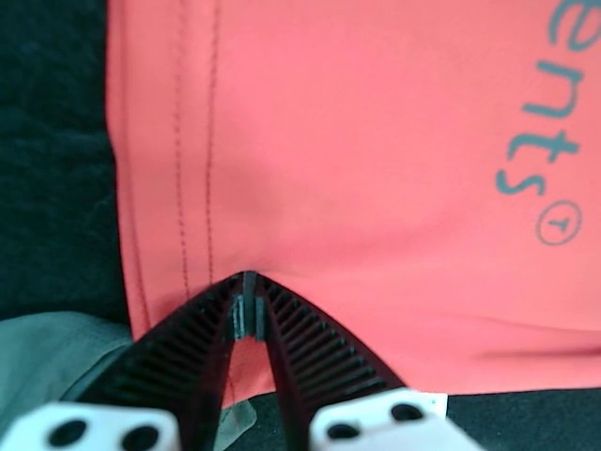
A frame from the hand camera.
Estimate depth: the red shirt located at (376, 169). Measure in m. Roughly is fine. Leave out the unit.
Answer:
0.12
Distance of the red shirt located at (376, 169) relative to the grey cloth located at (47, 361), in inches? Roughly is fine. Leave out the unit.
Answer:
4
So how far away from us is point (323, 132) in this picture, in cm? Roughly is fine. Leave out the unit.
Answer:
11
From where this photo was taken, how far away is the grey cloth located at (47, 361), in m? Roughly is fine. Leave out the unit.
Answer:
0.12
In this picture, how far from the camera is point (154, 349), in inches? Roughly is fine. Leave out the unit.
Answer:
3
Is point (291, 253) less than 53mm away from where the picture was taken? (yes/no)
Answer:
No.
